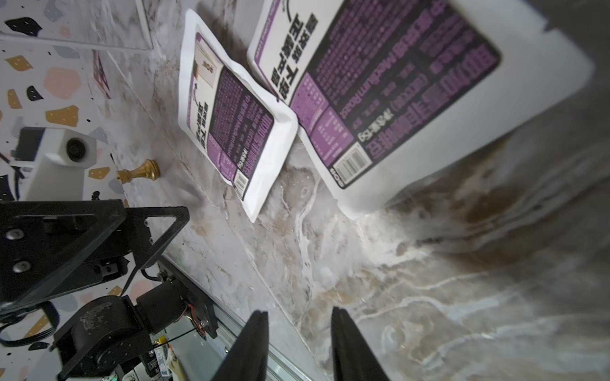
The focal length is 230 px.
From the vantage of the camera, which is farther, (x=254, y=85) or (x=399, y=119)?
(x=254, y=85)

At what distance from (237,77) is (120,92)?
30.4 cm

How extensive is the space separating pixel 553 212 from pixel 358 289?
3.90 inches

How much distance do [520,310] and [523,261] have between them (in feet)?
0.070

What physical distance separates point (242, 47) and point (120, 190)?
593 millimetres

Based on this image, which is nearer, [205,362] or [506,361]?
[506,361]

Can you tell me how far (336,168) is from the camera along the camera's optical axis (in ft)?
0.407

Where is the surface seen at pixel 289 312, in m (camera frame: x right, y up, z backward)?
(-0.015, -0.104, -0.207)

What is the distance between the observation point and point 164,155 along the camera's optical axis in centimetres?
29.1

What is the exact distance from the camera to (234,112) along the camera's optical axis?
15.6 cm

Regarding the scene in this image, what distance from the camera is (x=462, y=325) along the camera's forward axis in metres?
0.110

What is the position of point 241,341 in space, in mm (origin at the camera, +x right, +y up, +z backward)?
(-21, -46, -74)

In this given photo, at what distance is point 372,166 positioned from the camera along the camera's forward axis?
0.109 m

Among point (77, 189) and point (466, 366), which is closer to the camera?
point (466, 366)

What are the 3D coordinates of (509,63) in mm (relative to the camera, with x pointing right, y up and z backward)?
(59, 35, -68)

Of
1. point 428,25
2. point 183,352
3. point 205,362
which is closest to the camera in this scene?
point 428,25

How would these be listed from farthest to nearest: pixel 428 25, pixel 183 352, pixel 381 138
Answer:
pixel 183 352 > pixel 381 138 > pixel 428 25

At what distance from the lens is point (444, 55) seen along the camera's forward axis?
0.247 ft

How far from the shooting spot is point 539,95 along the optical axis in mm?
67

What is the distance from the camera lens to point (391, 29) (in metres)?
0.082

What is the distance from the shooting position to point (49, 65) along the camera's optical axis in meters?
0.445

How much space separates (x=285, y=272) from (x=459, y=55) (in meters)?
0.172
